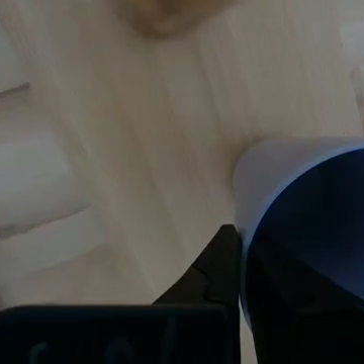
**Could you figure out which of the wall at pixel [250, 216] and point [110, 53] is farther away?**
Point [110, 53]

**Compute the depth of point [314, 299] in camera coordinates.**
58 millimeters

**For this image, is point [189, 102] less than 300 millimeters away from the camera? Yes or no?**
Yes

